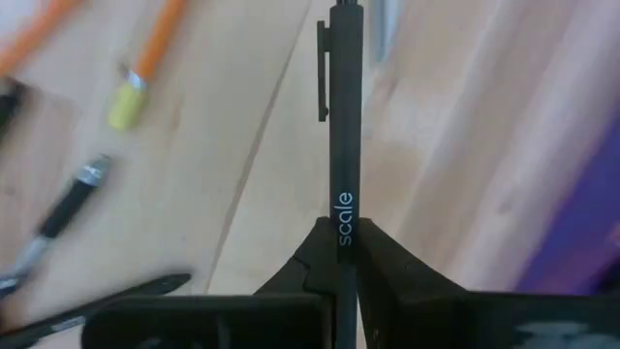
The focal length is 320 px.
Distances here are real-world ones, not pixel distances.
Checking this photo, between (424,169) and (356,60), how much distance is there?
0.10 metres

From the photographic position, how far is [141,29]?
156 mm

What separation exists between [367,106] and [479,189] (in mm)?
77

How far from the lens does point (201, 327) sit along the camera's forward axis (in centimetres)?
3.6

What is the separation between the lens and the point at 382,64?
0.523ft

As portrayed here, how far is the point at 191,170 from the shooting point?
6.63 inches

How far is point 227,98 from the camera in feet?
0.53

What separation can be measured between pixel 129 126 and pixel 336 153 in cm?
12.8

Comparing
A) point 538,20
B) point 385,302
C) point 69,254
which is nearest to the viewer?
point 385,302

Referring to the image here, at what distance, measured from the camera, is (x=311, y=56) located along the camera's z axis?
159 millimetres

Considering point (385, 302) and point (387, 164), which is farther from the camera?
point (387, 164)

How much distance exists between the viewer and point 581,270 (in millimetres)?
176

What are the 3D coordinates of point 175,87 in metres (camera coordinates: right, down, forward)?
(-0.069, -0.046, 0.161)

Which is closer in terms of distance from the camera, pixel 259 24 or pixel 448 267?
pixel 259 24

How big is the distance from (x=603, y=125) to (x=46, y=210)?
30.2 cm

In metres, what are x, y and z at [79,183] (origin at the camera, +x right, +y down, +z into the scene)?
(-0.119, 0.003, 0.161)

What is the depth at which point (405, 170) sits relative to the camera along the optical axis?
0.17m

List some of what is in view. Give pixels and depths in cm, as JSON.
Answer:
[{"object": "black pen", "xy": [345, 126], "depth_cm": 8.7}]
